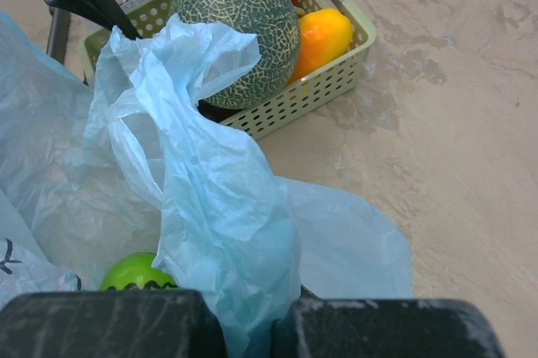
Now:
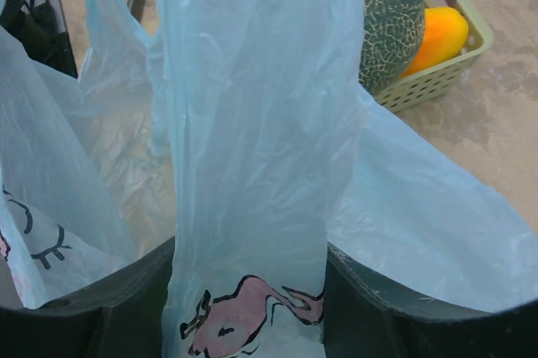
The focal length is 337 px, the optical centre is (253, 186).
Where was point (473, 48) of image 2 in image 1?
[360, 44]
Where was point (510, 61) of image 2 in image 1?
[409, 50]
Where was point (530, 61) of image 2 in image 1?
[426, 48]
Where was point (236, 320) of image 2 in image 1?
hidden
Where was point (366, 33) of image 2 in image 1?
hidden
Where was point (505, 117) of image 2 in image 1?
[411, 102]
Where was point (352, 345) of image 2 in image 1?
on the gripper
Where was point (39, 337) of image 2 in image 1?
on the gripper
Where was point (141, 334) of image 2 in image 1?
on the gripper
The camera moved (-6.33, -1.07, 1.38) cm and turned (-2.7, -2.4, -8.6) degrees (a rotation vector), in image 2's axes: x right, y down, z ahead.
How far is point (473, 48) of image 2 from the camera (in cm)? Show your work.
Same point in image 1: (360, 44)
Lens distortion: small
With the camera's turn undone = (360, 44) rotated by (2.7, 2.4, 8.6) degrees = (400, 42)
Shift in x = 400 - 473 = -73 px
Pixels from centre = 400 - 253 = 147 px
Depth = (focal length * move right - pixels from centre * move ahead) / shift = (337 * (-6.33) - 147 * 1.38) / (-73) = (-2133.21 - 202.86) / (-73) = -2336.07 / (-73) = 32.0 cm
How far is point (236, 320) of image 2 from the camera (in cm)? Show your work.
Same point in image 1: hidden, so can't triangulate
Depth by eye: about 11.1 cm
